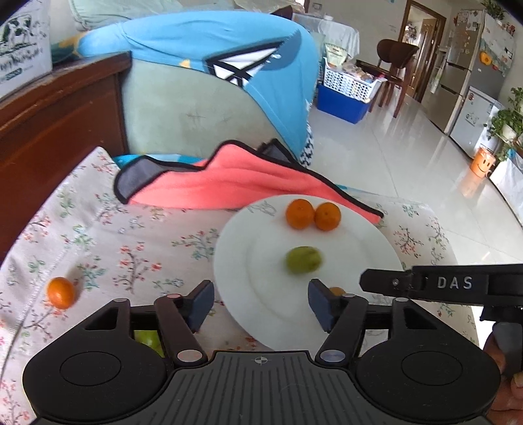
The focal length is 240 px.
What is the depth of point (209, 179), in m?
0.286
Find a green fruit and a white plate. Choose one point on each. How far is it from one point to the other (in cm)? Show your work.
Green fruit: at (303, 260), depth ≈ 22.9 cm
White plate: at (229, 262), depth ≈ 22.9 cm
Gap in the image plane ≈ 7.1 cm
Depth gap = 22.9 - 22.9 = 0.0 cm
Distance = sqrt(gap in the image plane^2 + depth gap^2) = sqrt(7.1^2 + 0.0^2) = 7.1 cm
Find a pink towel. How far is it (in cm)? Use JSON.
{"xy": [229, 190], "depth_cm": 29.4}
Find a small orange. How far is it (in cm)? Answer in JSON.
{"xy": [60, 293], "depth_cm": 16.1}
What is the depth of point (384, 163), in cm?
120.3
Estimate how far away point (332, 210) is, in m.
0.273
